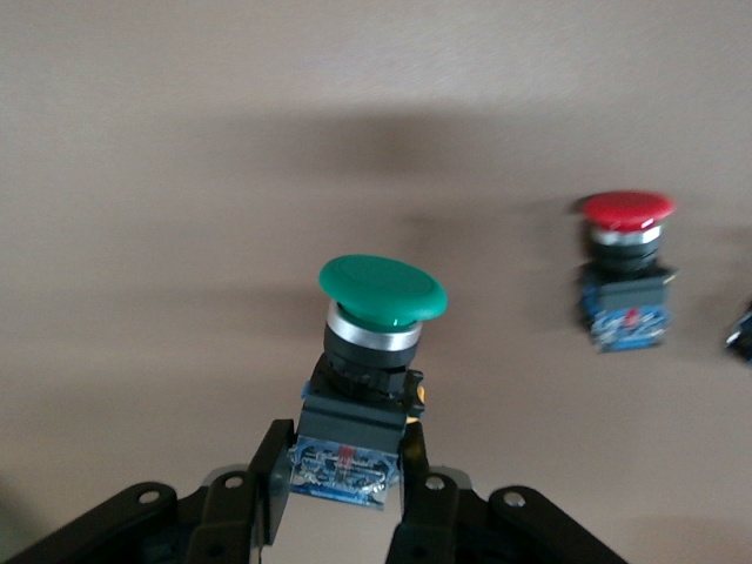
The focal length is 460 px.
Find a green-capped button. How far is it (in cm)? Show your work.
Location: (388, 294)
Edge pixels: (320, 279), (444, 310)
Size in the image = sqrt((444 - 320)^2 + (310 - 279)^2) = 128 px
Physical size: about 3.8 cm
Distance from the camera = focal length * physical size / size in the image = 460 * 3.8 / 128 = 13.7 cm
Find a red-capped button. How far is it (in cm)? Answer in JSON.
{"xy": [628, 210], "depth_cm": 21.4}
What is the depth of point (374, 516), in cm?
33.0
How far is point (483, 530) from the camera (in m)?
0.11
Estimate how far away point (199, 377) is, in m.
0.30
